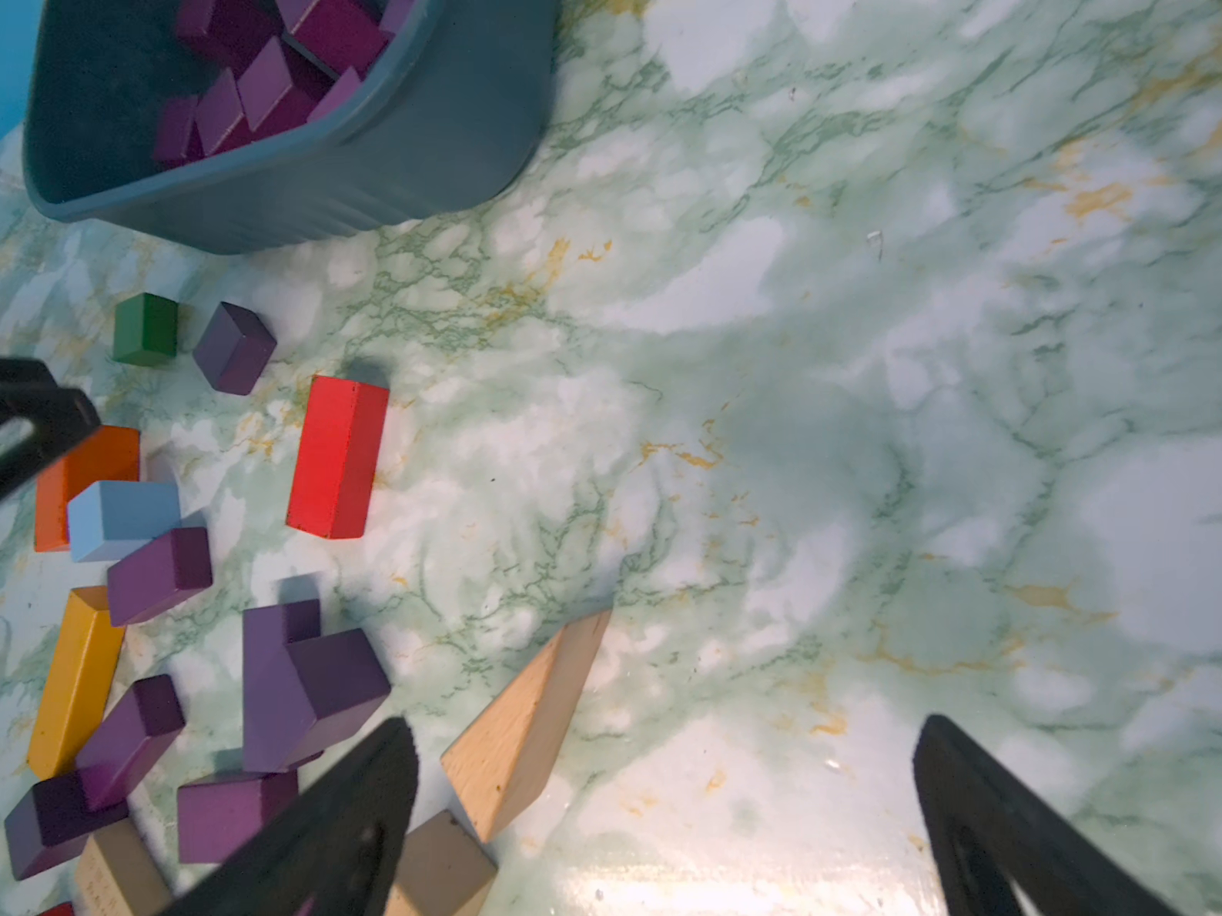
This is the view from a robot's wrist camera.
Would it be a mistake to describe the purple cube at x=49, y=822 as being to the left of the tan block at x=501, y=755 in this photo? no
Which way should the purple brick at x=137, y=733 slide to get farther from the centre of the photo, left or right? left
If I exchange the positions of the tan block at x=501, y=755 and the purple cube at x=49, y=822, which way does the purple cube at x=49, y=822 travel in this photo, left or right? right
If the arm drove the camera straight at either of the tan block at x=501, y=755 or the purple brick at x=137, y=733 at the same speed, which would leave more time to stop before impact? the purple brick
